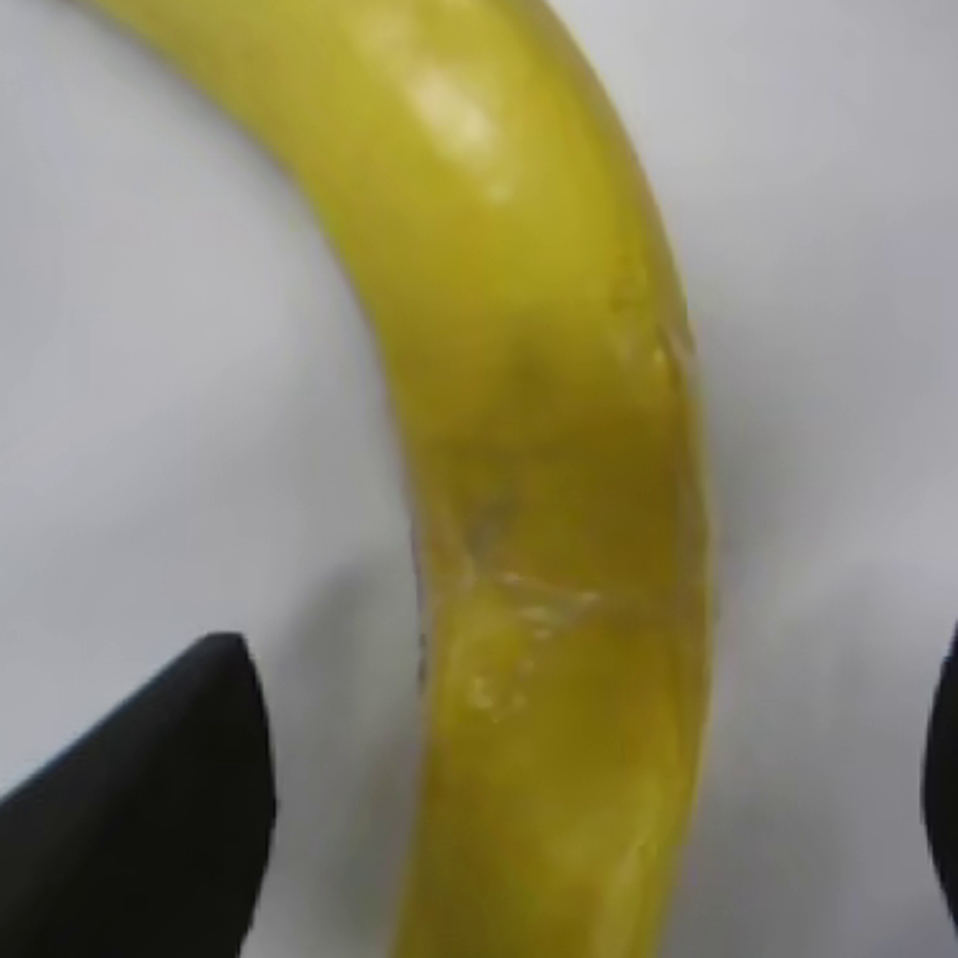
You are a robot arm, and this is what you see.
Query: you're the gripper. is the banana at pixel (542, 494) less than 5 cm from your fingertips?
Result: yes
